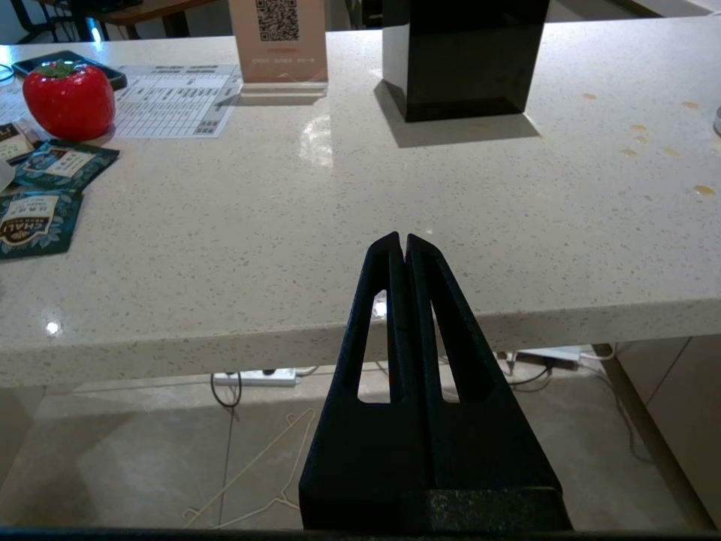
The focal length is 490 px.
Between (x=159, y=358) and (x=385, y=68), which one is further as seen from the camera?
(x=385, y=68)

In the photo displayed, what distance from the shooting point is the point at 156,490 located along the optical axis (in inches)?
43.84

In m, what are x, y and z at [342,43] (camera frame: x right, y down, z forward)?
(-0.024, -0.318, 0.690)

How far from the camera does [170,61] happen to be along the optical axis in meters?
0.64

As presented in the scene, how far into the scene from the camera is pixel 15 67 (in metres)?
0.59

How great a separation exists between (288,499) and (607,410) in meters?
0.82

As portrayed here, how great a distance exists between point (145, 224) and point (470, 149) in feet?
0.97

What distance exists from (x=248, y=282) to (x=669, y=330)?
0.28 meters

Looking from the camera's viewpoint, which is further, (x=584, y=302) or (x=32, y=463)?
(x=32, y=463)

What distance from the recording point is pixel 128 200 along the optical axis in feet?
1.31

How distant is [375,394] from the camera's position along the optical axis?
4.066 feet

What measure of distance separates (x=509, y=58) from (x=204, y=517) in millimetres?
1074

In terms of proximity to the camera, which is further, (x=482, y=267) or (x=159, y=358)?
(x=482, y=267)

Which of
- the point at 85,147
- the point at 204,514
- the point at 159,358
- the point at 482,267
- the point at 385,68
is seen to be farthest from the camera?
the point at 204,514

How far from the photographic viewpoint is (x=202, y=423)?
1220mm

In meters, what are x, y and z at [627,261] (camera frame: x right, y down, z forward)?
(0.189, -0.006, 0.343)

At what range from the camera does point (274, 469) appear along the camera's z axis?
113.6 cm

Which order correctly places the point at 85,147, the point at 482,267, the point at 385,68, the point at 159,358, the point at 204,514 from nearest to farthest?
1. the point at 159,358
2. the point at 482,267
3. the point at 85,147
4. the point at 385,68
5. the point at 204,514

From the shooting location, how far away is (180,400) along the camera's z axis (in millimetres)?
1264

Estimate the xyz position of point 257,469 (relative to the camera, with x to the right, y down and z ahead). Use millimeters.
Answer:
(-241, 467, 1137)

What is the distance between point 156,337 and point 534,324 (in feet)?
0.77

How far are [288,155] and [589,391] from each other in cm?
112.7

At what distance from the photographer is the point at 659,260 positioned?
343 mm
